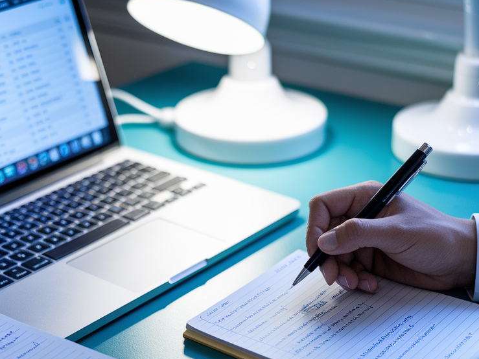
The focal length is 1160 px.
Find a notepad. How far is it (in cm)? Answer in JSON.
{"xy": [352, 339], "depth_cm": 69.6}
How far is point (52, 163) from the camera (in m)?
0.895
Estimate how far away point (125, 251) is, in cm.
80.0
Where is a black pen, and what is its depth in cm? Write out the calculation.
Location: (377, 201)
Endpoints: (292, 284), (430, 148)
Span in pixels = √((430 - 292)² + (284 - 148)²) = 194 px
Real span ≈ 12.6 cm
Distance = focal length · real span / span in pixels = 1160 · 12.6 / 194 = 75.3 cm
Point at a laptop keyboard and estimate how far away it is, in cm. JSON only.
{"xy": [46, 227], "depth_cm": 82.8}
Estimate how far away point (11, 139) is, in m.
0.873
